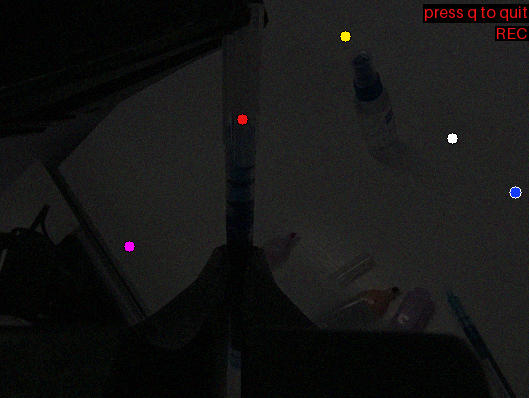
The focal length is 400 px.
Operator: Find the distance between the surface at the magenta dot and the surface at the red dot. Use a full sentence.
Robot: The distance from the surface at the magenta dot to the surface at the red dot is 42.2 cm.
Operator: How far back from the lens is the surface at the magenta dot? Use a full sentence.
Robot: The z-distance from the camera to the surface at the magenta dot is 49.5 cm.
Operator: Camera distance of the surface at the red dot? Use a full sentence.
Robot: Along the camera's viewing axis, the surface at the red dot is 11.6 cm out.
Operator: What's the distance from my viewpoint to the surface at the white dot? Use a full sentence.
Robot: The photo places the surface at the white dot at a depth of 39.3 cm.
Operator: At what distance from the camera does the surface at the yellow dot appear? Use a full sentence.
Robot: Looking through the camera, the surface at the yellow dot is about 50.7 cm away.
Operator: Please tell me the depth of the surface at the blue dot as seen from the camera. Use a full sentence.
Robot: The scene depth at the surface at the blue dot is 34.8 cm.
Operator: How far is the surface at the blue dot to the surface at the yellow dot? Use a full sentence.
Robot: The distance of the surface at the blue dot from the surface at the yellow dot is about 28.2 cm.
